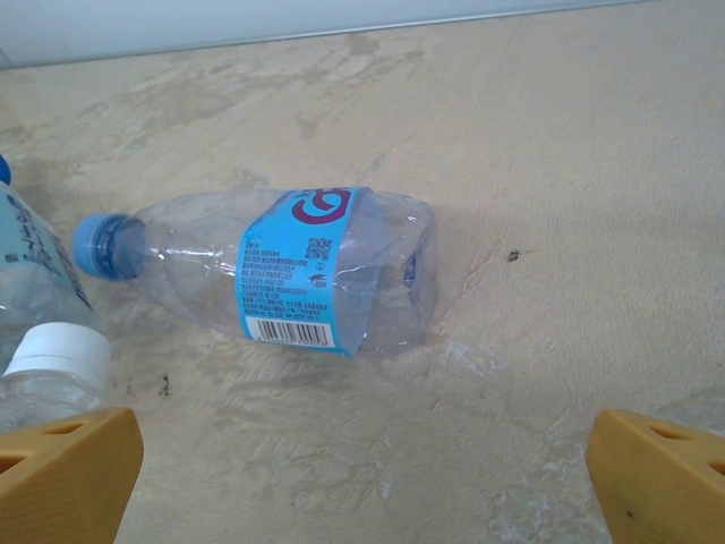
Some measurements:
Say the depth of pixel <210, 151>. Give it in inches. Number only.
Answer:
11.9
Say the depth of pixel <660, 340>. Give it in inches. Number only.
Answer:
6.5
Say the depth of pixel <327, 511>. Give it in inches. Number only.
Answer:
5.8
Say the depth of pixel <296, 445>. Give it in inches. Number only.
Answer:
6.5
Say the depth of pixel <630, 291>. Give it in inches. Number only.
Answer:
7.1
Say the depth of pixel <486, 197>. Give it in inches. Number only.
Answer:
9.0
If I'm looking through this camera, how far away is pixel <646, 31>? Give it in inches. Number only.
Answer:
11.9
